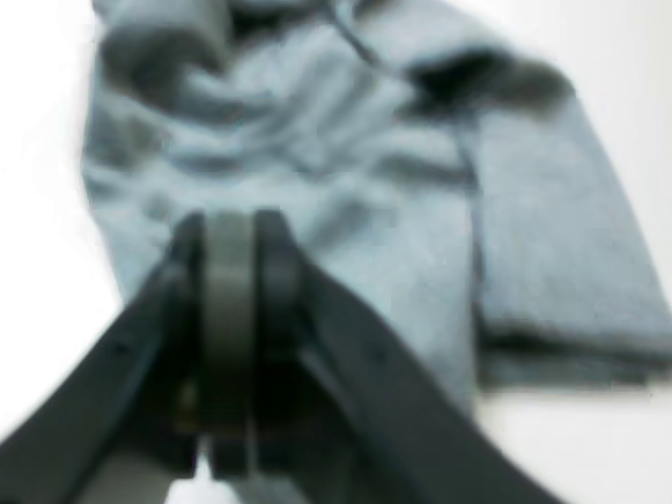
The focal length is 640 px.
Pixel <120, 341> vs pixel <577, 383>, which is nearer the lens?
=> pixel <120, 341>
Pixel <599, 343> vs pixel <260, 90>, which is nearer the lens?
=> pixel <599, 343>
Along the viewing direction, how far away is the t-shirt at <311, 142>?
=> about 11.5 in
